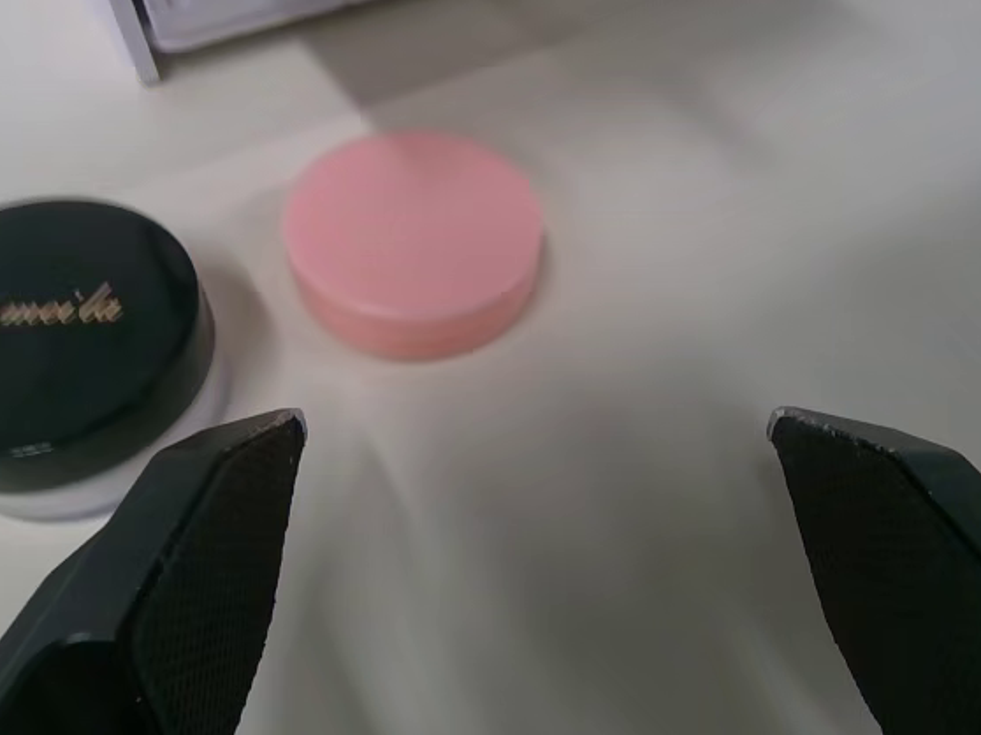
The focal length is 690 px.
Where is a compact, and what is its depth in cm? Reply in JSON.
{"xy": [64, 359], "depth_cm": 11.3}
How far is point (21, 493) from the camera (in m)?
0.112
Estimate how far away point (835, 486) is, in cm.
8.5
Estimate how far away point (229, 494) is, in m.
0.073
